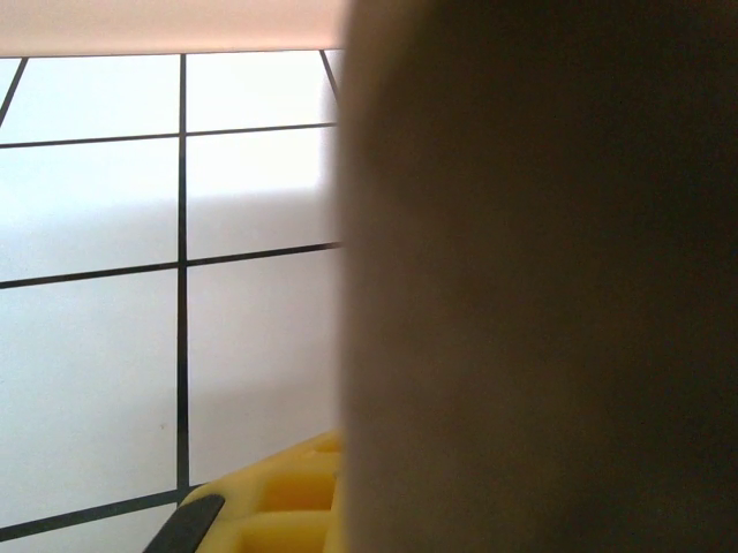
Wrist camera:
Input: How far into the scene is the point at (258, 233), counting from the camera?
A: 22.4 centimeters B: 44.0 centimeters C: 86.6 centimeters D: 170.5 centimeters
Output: A
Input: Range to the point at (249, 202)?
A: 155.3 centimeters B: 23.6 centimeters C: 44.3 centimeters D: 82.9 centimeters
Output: B
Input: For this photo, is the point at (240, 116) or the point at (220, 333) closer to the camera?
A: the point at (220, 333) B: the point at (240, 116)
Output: A
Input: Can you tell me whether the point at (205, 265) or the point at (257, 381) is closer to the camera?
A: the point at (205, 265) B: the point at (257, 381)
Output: B
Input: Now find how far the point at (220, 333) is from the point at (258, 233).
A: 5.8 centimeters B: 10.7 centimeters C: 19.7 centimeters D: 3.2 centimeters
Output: A
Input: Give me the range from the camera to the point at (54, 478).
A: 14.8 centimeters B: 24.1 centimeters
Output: A
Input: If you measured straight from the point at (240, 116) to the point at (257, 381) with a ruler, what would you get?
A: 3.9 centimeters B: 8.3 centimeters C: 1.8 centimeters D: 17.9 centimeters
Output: D
